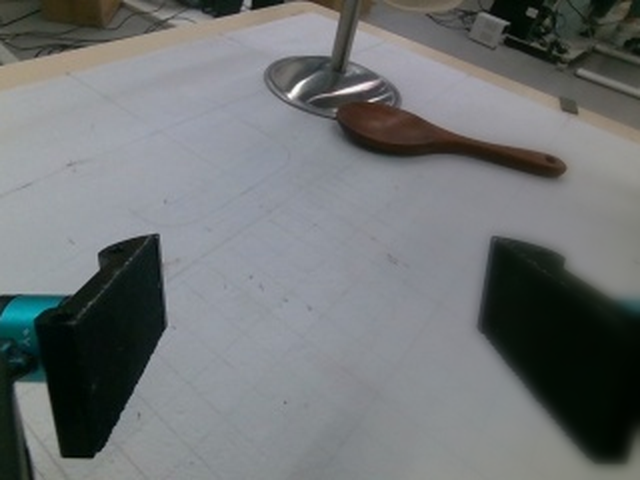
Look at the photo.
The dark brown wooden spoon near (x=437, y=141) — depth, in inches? ~15.7 inches
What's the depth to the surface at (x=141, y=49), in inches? ~17.8 inches
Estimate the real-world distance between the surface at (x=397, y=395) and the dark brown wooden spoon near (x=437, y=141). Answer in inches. ~9.9 inches
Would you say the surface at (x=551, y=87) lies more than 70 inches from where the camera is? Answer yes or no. yes
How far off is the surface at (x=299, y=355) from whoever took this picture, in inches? ~8.9 inches
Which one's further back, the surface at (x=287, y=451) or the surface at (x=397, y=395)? the surface at (x=397, y=395)
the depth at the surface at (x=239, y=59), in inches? ~18.9 inches
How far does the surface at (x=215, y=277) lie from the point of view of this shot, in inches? ~9.8 inches
